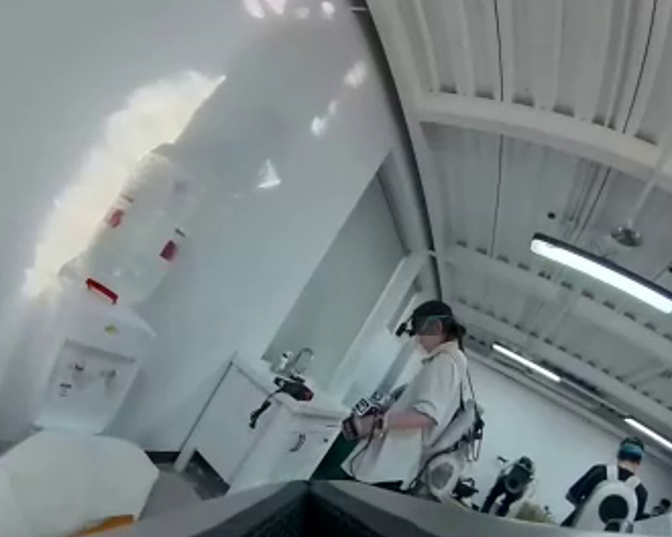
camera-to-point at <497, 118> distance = 1.71 metres.
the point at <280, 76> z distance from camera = 1.30 metres.
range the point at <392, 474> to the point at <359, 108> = 1.91 metres.
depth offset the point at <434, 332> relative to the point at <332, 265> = -1.14 metres.
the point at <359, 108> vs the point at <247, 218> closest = The point at <247, 218>.
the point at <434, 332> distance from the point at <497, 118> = 1.34 metres.
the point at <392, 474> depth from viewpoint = 1.02 metres.
